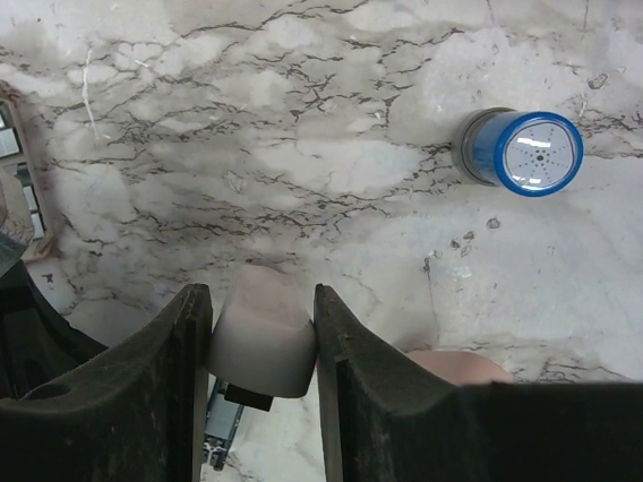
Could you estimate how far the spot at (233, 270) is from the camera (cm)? 24.2 centimeters
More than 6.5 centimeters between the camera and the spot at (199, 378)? yes
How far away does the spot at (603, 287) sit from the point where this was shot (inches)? 9.3 inches
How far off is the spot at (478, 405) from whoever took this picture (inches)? 1.4 inches
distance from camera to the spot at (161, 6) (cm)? 21.5 centimeters
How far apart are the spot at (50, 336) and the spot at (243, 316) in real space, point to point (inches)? 3.7 inches
